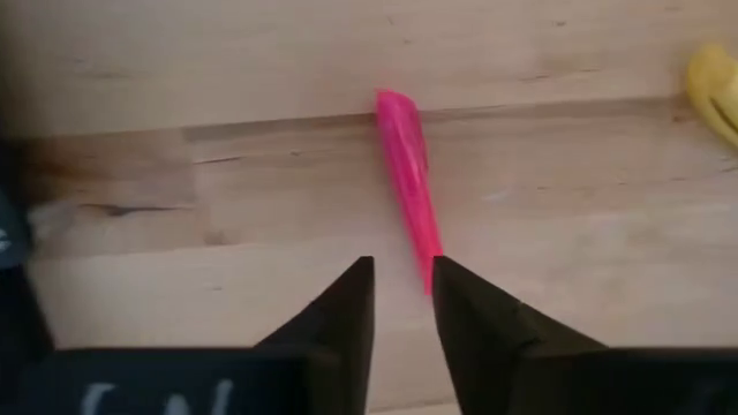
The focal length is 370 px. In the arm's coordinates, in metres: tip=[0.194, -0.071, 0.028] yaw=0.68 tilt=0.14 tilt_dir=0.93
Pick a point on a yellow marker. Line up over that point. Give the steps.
Yellow marker: at (713, 67)
Where the gripper would land: (382, 223)
Error right in the picture: about 0.122 m
Error up in the picture: about 0.061 m
Picture right, in the arm's axes = (cos(yaw), sin(yaw)) = (cos(0.68), sin(0.68)) = (0.778, 0.629)
Picture up, in the arm's axes = (-sin(yaw), cos(yaw)) = (-0.629, 0.778)
Move = error right * picture right + error up * picture up = 0.122 * (0.778, 0.629) + 0.061 * (-0.629, 0.778) = (0.057, 0.124) m
Target = tip + move = (0.194, -0.071) + (0.057, 0.124) = (0.251, 0.053) m
Distance to move = sqrt(0.057^2 + 0.124^2) = 0.136 m
Lined up before the move (within 0.02 m)? 0.136 >= 0.02, so no
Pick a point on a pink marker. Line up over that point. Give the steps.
Pink marker: at (404, 143)
Where the gripper would land: (382, 223)
Error right in the picture: about 0.006 m
Error up in the picture: about 0.035 m
Picture right, in the arm's axes = (cos(yaw), sin(yaw)) = (cos(0.68), sin(0.68)) = (0.778, 0.629)
Picture up, in the arm's axes = (-sin(yaw), cos(yaw)) = (-0.629, 0.778)
Move = error right * picture right + error up * picture up = 0.006 * (0.778, 0.629) + 0.035 * (-0.629, 0.778) = (-0.017, 0.031) m
Target = tip + move = (0.194, -0.071) + (-0.017, 0.031) = (0.177, -0.040) m
Distance to move = sqrt((-0.017)^2 + 0.031^2) = 0.035 m
Lined up before the move (within 0.02 m)? 0.035 >= 0.02, so no
